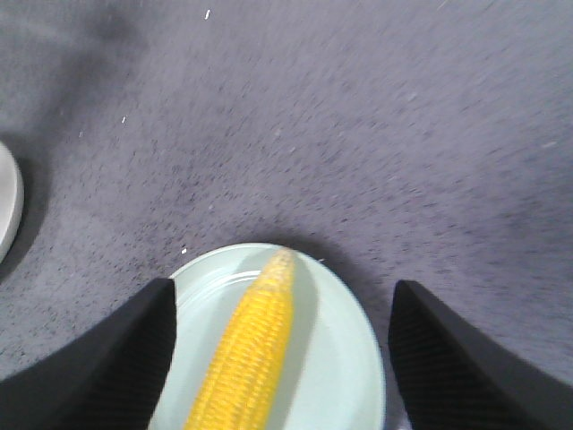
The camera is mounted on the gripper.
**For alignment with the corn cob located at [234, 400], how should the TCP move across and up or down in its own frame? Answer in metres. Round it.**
The sideways and vertical offset from the gripper's axis to the corn cob located at [234, 400] is 0.03 m to the left and 0.14 m down.

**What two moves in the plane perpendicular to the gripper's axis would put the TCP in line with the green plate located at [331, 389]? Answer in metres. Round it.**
The sideways and vertical offset from the gripper's axis to the green plate located at [331, 389] is 0.03 m to the right and 0.16 m down.

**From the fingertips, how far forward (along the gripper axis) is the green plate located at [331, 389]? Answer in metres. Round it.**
0.13 m forward.

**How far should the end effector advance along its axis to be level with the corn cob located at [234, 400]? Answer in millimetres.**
I'd say 111 mm.

